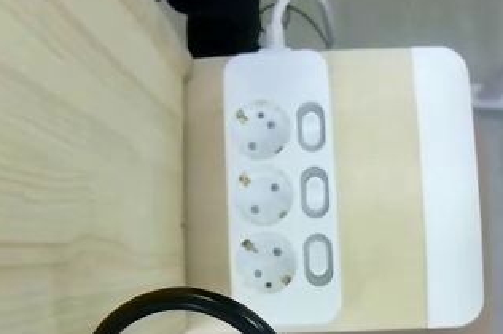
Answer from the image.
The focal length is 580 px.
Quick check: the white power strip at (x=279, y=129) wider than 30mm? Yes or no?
yes
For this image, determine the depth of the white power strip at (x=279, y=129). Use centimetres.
36.0
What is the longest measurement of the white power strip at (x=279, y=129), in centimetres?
17.6
